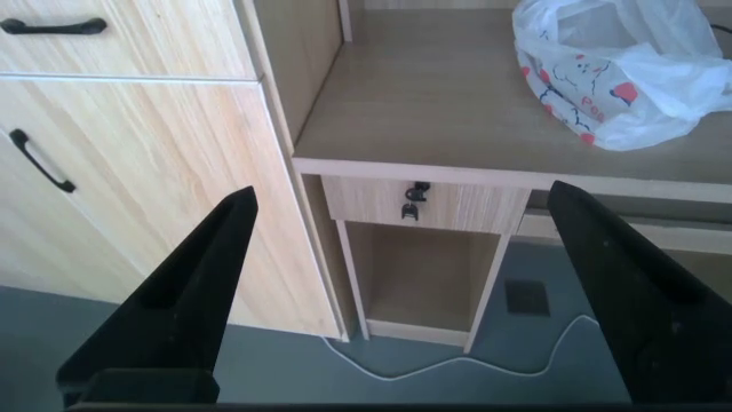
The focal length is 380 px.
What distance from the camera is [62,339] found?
105.0 cm

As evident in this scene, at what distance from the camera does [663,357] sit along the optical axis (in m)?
0.079

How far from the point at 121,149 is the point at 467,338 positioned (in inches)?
33.25

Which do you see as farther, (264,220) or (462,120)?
(264,220)

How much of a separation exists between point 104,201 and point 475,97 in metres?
0.655

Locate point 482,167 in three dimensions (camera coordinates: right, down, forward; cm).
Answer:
(14.3, -6.0, 47.7)

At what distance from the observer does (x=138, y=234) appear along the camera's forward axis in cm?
72.6

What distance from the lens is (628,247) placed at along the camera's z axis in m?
0.094

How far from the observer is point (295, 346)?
1042mm

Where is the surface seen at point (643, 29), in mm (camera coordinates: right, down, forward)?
(404, -277, 556)

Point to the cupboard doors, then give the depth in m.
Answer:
[126, 172], 0.588 m

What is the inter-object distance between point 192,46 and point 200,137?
0.134 meters

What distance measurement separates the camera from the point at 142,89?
0.460m

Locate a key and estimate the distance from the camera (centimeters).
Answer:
(410,212), 54.7 centimeters

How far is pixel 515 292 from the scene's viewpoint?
110.9 centimetres

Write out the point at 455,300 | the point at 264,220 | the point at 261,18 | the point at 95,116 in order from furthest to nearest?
the point at 455,300 → the point at 264,220 → the point at 95,116 → the point at 261,18

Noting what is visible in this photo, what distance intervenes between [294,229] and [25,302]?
105.1 centimetres

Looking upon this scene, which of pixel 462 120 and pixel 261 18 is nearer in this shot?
pixel 261 18

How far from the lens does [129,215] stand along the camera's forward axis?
2.242 ft
